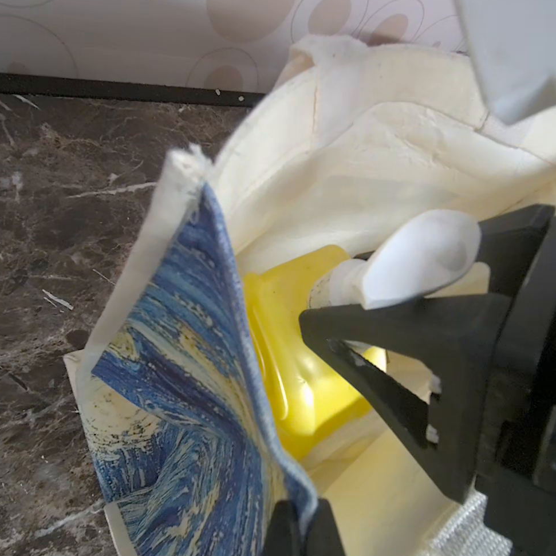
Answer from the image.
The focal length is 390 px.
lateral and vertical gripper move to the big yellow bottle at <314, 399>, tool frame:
right: 0.6 cm, down: 2.4 cm
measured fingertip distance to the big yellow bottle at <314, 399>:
7.5 cm
